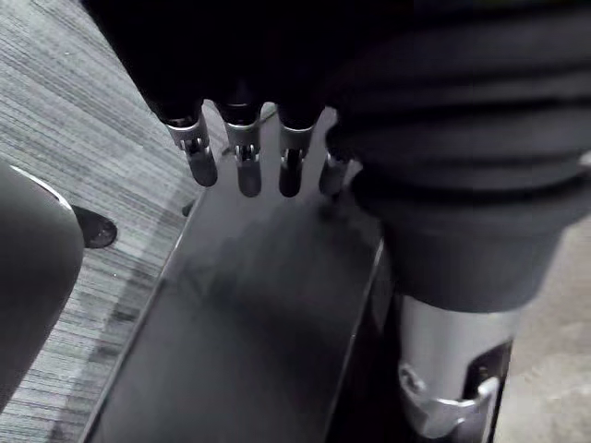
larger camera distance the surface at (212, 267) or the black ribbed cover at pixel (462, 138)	surface at (212, 267)
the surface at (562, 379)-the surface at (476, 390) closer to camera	surface at (476, 390)
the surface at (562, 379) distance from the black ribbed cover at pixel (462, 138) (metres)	0.197
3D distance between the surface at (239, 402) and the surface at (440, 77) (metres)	0.157
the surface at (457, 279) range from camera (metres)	0.058
